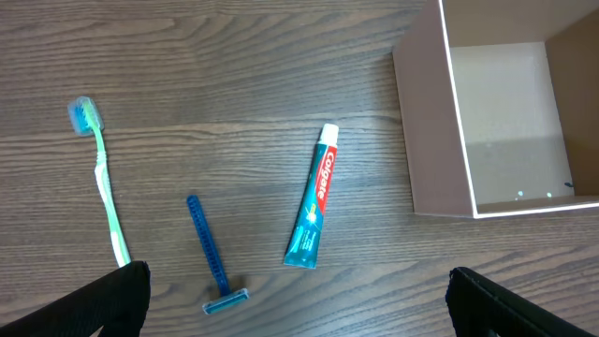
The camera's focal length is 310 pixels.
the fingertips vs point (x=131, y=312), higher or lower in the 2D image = higher
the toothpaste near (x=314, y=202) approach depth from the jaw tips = 18.5 cm
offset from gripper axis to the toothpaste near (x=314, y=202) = 1.5 cm to the right, 9.0 cm down
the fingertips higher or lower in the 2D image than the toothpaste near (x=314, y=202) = lower
